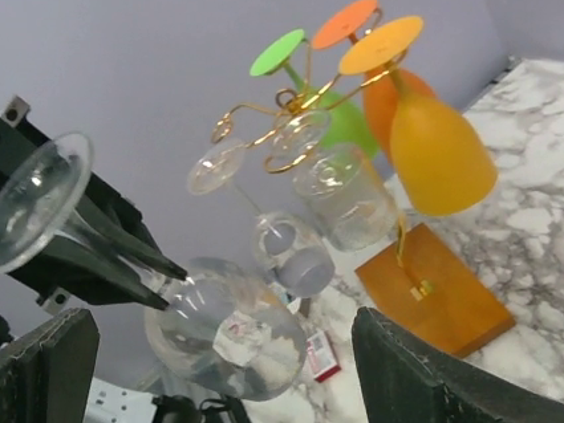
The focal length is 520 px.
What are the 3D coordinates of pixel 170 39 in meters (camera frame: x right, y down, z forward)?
(-0.159, -0.243, 0.744)

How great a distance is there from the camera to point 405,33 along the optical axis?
0.432m

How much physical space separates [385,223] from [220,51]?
0.445 meters

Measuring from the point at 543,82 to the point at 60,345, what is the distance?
2.923 ft

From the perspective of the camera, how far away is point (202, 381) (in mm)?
271

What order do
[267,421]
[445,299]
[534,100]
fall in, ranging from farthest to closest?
[534,100] → [267,421] → [445,299]

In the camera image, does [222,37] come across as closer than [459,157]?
No

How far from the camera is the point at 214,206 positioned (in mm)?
860

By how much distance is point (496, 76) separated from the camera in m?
0.948

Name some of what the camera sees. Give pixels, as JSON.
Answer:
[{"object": "wine glass rack", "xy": [278, 125]}, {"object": "glass bowl", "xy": [227, 330]}]

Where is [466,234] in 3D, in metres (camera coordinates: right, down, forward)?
(0.248, 0.032, 0.722)

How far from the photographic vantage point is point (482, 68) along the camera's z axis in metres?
0.961

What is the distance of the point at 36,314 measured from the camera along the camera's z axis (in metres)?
0.799

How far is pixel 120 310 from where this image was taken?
0.869m

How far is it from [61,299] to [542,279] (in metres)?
0.535

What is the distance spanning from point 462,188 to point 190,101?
44.9cm

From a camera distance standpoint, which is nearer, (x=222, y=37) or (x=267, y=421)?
(x=267, y=421)

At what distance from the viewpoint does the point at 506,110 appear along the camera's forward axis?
2.788 feet
